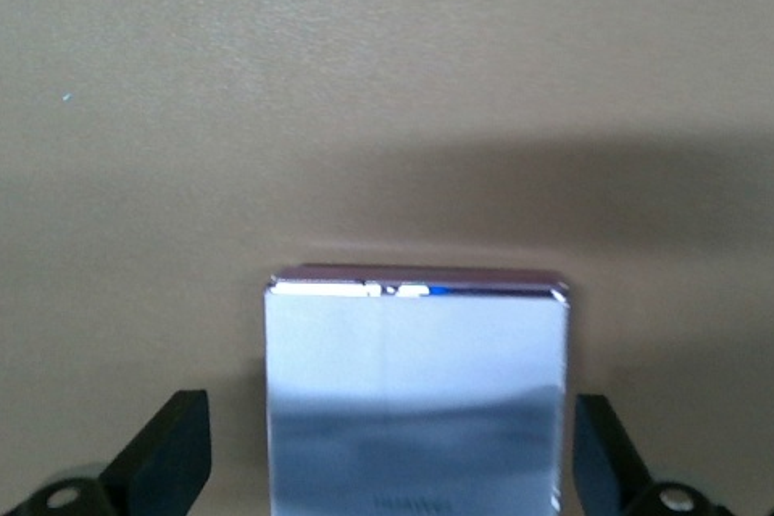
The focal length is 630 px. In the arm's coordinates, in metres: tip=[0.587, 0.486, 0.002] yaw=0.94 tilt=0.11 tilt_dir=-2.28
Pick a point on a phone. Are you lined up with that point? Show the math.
Phone: at (416, 415)
Spot straight below the gripper: (398, 410)
Error right in the picture ≈ 0.006 m
Error up in the picture ≈ 0.003 m
Picture right, in the arm's axes = (cos(yaw), sin(yaw)) = (cos(0.94), sin(0.94)) = (0.590, 0.808)
Picture up, in the arm's axes = (-sin(yaw), cos(yaw)) = (-0.808, 0.590)
Move = error right × picture right + error up × picture up = 0.006 × (0.590, 0.808) + 0.003 × (-0.808, 0.590) = (0.001, 0.007) m
Goal = tip + move = (0.587, 0.486) + (0.001, 0.007) = (0.588, 0.493) m
Distance to move = √(0.001² + 0.007²) = 0.007 m
Lined up (within 0.02 m)? 0.007 < 0.02, so yes
